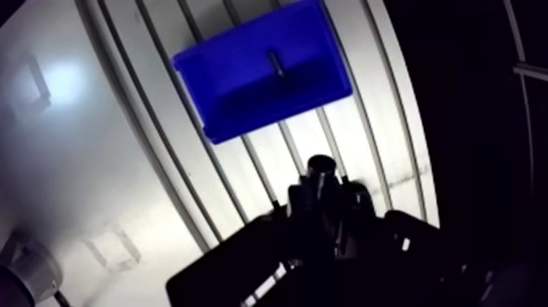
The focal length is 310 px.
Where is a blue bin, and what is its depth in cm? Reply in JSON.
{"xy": [263, 73], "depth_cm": 36.2}
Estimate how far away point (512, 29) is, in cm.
109.0
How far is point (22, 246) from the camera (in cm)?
44.7
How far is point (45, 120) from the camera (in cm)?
38.9
